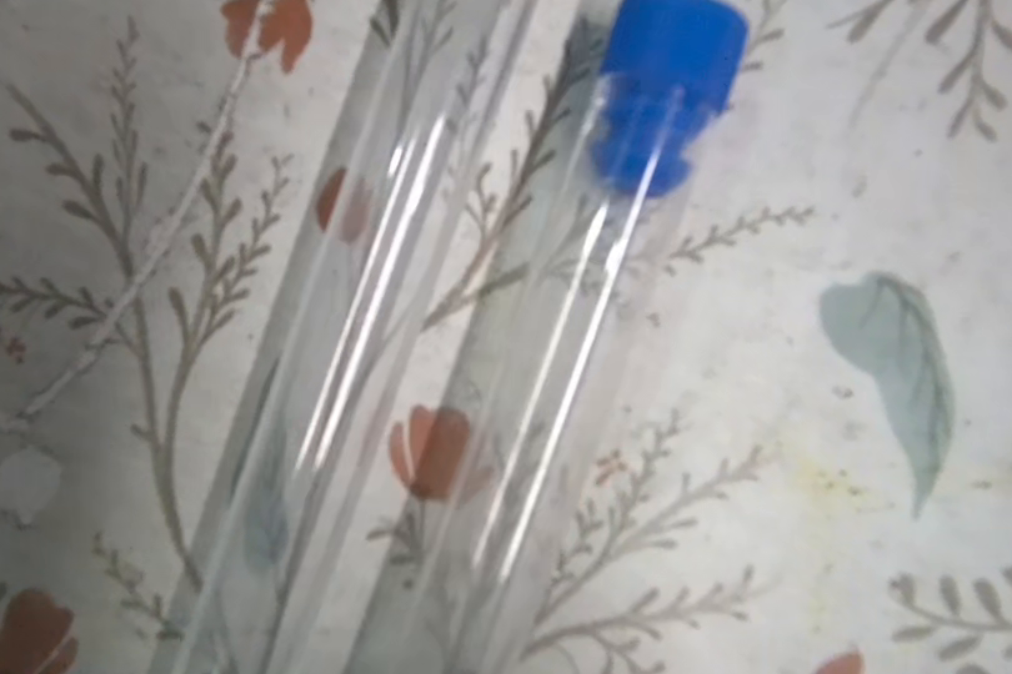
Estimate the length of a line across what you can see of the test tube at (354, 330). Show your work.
Real size ~ 1.8 cm
Opposite edges: (275, 302), (411, 350)
Size in the image = sqrt((411 - 275)**2 + (350 - 302)**2) = 144 px
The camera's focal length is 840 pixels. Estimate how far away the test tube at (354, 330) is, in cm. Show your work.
Distance from the camera = focal length * real size / size in the image = 840 * 1.8 / 144 = 10.5 cm
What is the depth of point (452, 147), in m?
0.109
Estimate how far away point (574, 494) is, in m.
0.107
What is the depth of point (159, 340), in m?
0.109
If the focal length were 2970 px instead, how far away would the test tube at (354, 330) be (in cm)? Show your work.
Distance from the camera = focal length * real size / size in the image = 2970 * 1.8 / 144 = 37.1 cm
